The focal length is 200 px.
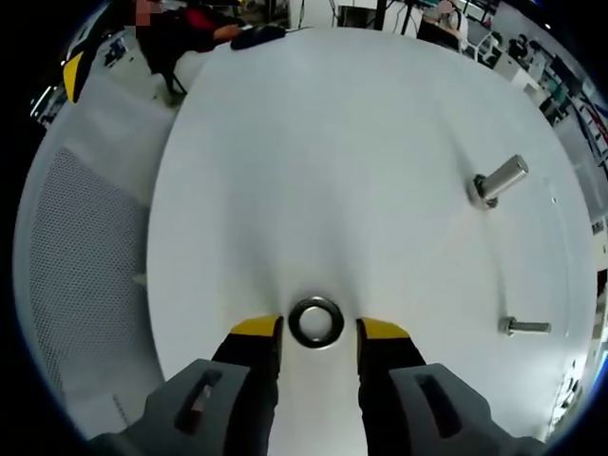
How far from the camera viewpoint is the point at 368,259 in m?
0.127

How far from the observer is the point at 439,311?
11.5 centimetres

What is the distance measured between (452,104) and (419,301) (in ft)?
0.830

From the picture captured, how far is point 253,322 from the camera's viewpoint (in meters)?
0.093

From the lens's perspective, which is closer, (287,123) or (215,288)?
(215,288)

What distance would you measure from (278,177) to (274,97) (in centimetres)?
10.6

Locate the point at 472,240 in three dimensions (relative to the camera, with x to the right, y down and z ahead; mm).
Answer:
(134, 7, 128)

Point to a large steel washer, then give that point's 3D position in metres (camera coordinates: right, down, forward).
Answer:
(315, 322), at (0.003, 0.056, 0.117)

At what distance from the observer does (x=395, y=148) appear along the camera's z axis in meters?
0.152

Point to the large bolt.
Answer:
[499,181]

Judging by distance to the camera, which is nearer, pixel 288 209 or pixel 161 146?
pixel 288 209

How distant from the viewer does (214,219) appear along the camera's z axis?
0.137 metres

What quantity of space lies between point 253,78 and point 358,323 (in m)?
0.277

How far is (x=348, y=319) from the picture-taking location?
11.7 centimetres

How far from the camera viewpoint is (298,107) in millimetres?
168

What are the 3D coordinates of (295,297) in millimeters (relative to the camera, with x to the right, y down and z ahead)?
(-10, 41, 121)

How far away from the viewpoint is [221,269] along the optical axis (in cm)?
12.7

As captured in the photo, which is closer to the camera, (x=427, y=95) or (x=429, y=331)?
(x=429, y=331)

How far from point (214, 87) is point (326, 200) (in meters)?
0.222
